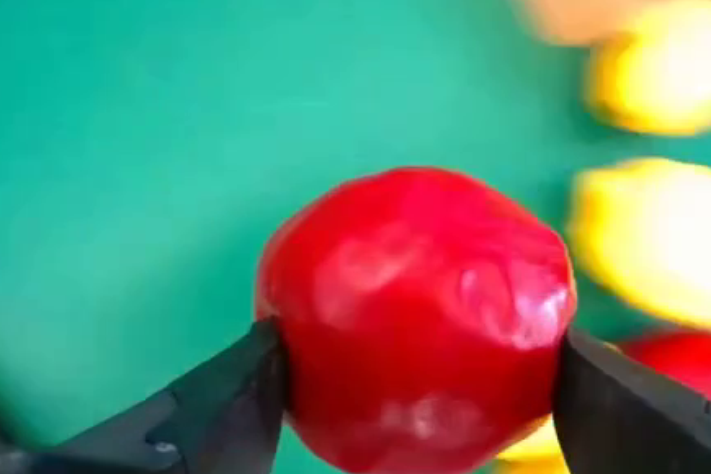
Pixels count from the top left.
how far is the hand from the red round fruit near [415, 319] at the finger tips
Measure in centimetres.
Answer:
The fingertips are 2.5 centimetres from the red round fruit near [415, 319].
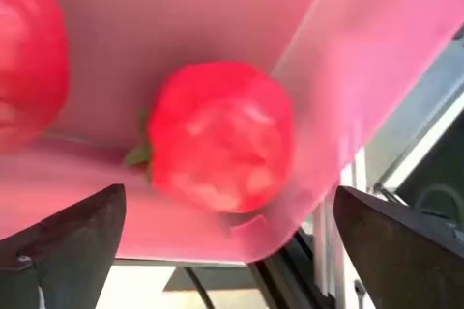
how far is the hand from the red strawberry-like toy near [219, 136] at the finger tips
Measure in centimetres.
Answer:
The fingertips are 2.7 centimetres from the red strawberry-like toy near [219, 136].
